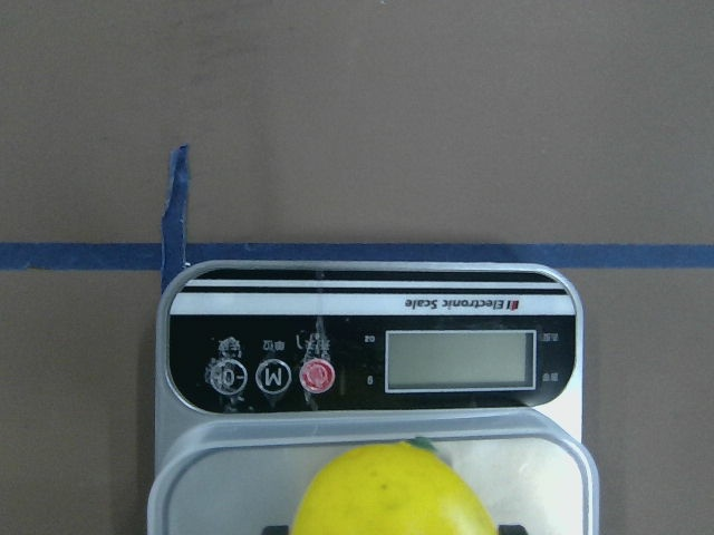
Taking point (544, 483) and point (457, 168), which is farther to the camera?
point (457, 168)

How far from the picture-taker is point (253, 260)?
0.193m

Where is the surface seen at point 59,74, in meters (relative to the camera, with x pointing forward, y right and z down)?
(0.183, -0.105, -0.069)

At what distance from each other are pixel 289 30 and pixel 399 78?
0.045 meters

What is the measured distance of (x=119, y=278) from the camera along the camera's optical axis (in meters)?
0.187

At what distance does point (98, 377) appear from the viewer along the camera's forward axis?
7.36 inches

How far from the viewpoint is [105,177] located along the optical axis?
0.186 metres

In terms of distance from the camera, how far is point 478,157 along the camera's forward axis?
0.665ft

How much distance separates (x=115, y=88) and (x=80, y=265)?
6.5 centimetres

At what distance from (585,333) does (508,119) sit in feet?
0.299

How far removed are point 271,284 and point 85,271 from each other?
70 mm

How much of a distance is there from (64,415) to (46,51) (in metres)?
0.130

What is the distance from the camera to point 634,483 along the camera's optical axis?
213 mm

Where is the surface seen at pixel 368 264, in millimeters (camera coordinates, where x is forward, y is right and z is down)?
(178, 4, -2)

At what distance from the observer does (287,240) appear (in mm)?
194

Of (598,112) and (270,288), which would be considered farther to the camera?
(598,112)

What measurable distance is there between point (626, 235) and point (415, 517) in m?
0.145

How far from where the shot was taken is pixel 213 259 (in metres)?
0.191

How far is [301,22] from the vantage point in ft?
0.632

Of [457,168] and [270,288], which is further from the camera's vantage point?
[457,168]

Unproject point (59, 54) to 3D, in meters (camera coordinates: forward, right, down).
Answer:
(0.183, -0.105, -0.076)
